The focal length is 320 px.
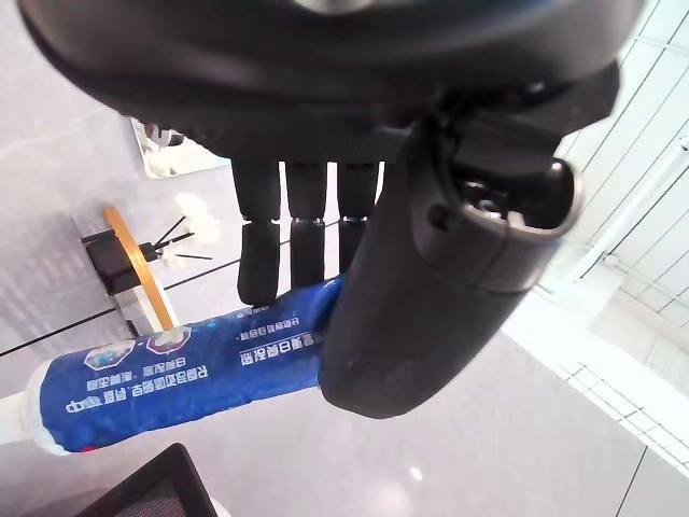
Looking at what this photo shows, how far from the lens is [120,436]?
10.3 cm

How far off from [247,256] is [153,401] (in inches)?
2.17

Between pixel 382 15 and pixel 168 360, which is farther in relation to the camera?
pixel 168 360

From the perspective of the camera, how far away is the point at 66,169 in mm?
345

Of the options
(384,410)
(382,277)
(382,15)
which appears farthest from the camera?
(384,410)

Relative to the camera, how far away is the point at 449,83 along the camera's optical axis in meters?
0.046

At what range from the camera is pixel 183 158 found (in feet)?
1.378

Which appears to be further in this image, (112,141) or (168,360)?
(112,141)

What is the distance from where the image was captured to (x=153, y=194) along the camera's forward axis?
422mm

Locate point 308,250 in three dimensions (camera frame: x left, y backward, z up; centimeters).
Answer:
(1.5, -13.6, 0.8)

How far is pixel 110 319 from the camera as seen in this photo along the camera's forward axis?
490 millimetres

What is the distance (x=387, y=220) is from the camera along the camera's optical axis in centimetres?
6.1

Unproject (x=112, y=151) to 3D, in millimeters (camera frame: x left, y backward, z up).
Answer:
(258, -364, 132)

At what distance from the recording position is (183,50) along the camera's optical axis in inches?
1.64

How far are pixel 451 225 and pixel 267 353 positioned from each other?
80mm

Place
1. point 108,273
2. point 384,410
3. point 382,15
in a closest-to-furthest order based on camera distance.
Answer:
point 382,15 → point 384,410 → point 108,273

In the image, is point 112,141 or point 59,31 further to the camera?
point 112,141

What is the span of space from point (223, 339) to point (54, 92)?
353 millimetres

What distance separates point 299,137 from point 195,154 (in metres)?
0.418

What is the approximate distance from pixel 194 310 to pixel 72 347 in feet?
0.570

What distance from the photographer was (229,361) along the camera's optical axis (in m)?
0.109

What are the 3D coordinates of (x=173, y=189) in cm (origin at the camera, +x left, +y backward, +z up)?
(22.8, -43.6, 10.8)

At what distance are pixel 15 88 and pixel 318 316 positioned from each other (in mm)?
373
